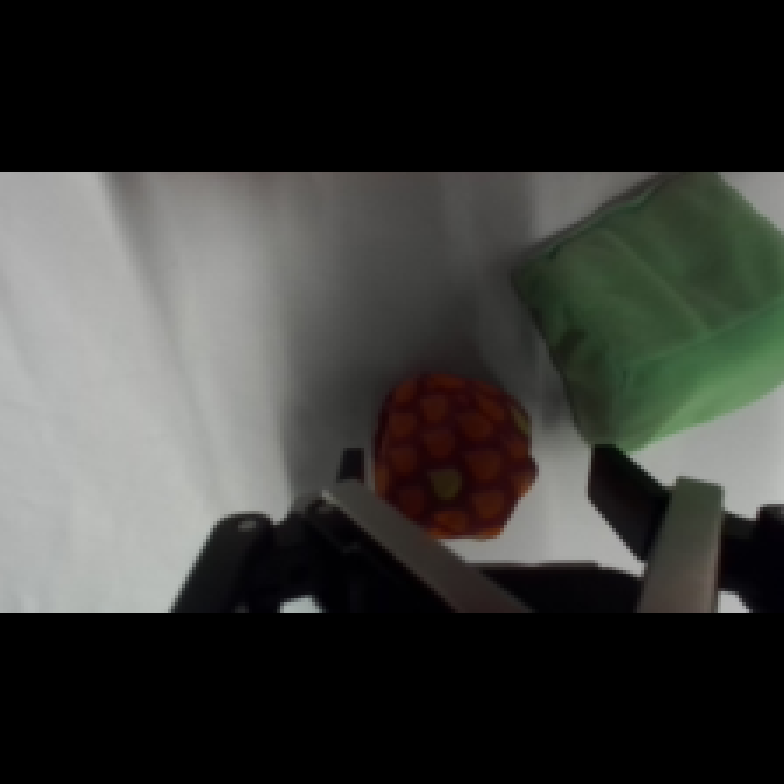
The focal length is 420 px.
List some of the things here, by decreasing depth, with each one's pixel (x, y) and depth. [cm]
1. green fabric cube: [663, 313], 14.8 cm
2. orange patterned ball: [453, 456], 14.6 cm

